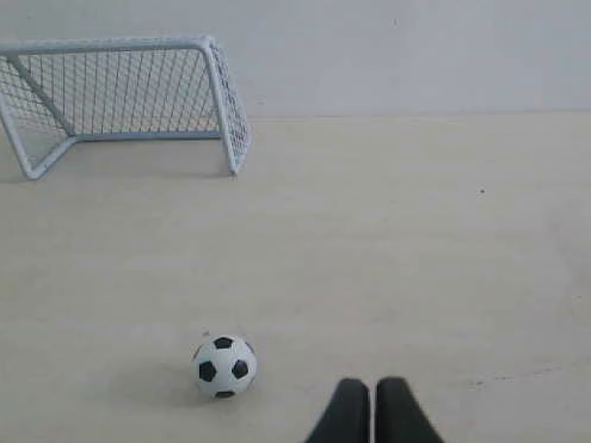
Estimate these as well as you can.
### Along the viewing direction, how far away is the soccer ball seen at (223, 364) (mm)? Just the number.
325

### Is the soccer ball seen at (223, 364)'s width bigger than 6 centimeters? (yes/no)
No

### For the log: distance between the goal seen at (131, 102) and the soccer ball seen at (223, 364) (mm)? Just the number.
455

